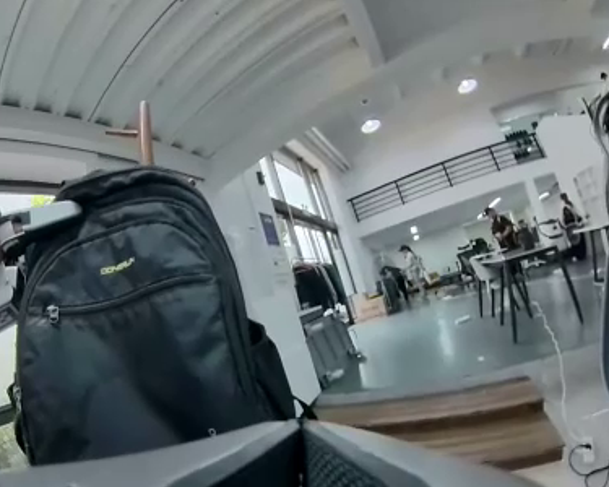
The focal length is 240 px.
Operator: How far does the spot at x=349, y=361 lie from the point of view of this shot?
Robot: approx. 2.74 m
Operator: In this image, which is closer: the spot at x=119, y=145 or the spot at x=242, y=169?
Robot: the spot at x=119, y=145
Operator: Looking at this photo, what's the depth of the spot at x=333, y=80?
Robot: approx. 1.85 m
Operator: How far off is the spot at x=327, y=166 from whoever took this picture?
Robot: approx. 5.37 m
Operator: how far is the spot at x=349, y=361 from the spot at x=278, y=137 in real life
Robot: approx. 2.57 m
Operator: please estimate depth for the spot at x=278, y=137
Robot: approx. 2.17 m
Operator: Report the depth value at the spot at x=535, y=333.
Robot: approx. 1.59 m
